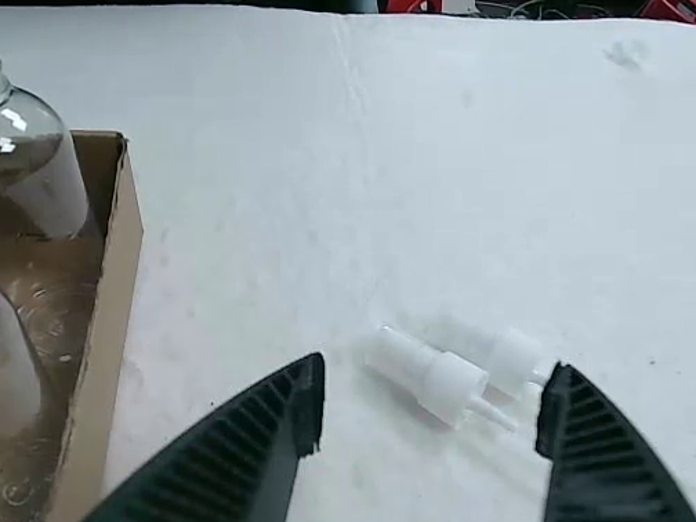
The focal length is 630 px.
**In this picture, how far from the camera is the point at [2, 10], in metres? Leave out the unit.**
0.394

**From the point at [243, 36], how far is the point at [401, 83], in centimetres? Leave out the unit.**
10.3

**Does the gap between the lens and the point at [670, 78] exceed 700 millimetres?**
No

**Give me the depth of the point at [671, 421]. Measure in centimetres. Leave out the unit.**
23.1

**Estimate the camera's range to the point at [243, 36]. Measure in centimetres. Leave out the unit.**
38.7

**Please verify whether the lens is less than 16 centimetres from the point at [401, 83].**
No

